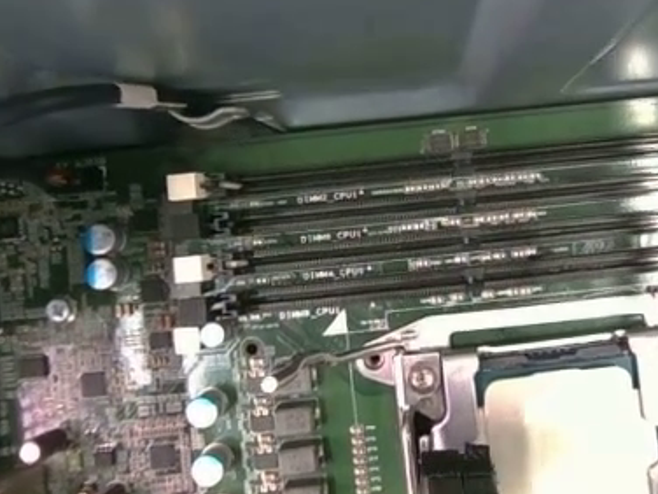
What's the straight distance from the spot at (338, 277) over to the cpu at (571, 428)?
0.072 m

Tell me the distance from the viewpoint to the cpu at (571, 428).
0.174 m

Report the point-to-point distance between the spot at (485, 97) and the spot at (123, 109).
0.086 m

